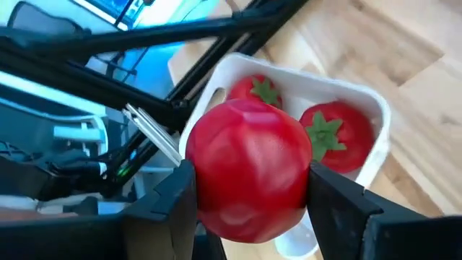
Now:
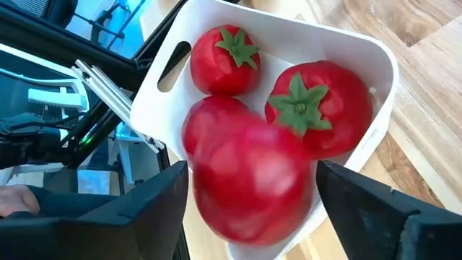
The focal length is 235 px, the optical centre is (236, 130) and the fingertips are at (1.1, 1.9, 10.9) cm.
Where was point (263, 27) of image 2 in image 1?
[285, 77]
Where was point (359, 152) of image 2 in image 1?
[367, 168]
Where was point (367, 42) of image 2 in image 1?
[366, 93]
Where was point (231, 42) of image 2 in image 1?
[261, 89]
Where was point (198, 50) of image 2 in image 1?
[234, 95]
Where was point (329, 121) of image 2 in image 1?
[344, 144]
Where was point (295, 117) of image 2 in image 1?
[317, 142]
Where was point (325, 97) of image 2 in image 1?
[340, 127]
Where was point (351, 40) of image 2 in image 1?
[355, 91]
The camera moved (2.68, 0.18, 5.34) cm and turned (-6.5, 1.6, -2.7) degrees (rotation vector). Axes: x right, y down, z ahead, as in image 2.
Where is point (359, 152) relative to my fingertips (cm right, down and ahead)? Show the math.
In image 1: (367, 168)
Lens distortion: small
Without the rotation = (367, 168) rotated by (6.5, -1.6, 2.7) degrees = (356, 146)
Shift in y = 146 - 152 = -6 px, too small to triangulate
Depth ≈ 10.5 cm
Right of the camera = (x - centre x) × depth / focal length = (359 - 236) × 10.5 / 235 = 5.5 cm
Down from the camera = (y - centre y) × depth / focal length = (152 - 130) × 10.5 / 235 = 1.0 cm
From the fingertips = (right, down, depth) - fingertips = (5.5, 1.0, 10.5) - (1.1, 1.9, 10.9) = (4.4, -0.9, -0.4) cm
Is that point where the fingertips would close? maybe
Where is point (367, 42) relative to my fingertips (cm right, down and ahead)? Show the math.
In image 1: (366, 93)
Lens distortion: small
Without the rotation = (366, 93) rotated by (6.5, -1.6, 2.7) degrees = (363, 72)
Shift in y = 72 - 42 = 30 px
Pixels from centre = 72 - 130 = -58 px
Depth = (focal length × move down - pixels from centre × move ahead) / shift = (235 × 0.18 - (-58) × 5.34) / 30 = (42.3 - (-309.72)) / 30 = 352.02 / 30 = 11.7 cm
Right of the camera = (x - centre x) × depth / focal length = (367 - 236) × 11.7 / 235 = 6.5 cm
Down from the camera = (y - centre y) × depth / focal length = (42 - 130) × 11.7 / 235 = -4.4 cm
From the fingertips = (right, down, depth) - fingertips = (6.5, -4.4, 11.7) - (1.1, 1.9, 10.9) = (5.4, -6.3, 0.8) cm
Is that point where the fingertips would close? no
